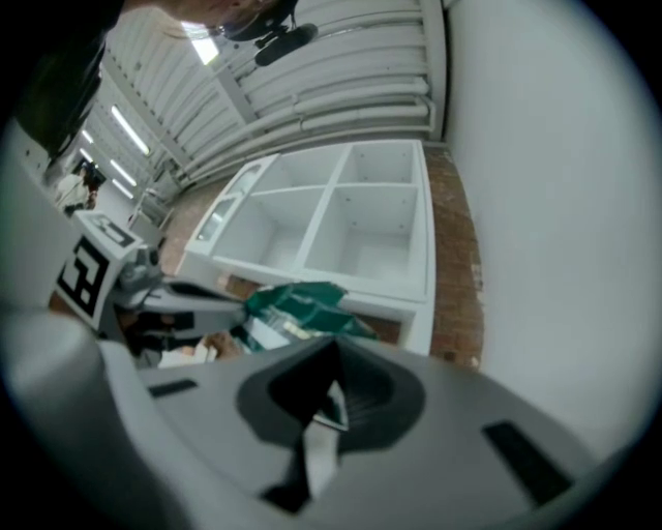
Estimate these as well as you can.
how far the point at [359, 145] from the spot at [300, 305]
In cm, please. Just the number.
70.7
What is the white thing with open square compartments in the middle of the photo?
A shelving unit
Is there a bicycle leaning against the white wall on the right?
No, there is no bicycle against that wall.
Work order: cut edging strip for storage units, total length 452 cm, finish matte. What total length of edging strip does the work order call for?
452 cm
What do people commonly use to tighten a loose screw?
A screwdriver
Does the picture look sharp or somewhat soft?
The picture looks somewhat soft and lacks fine detail.
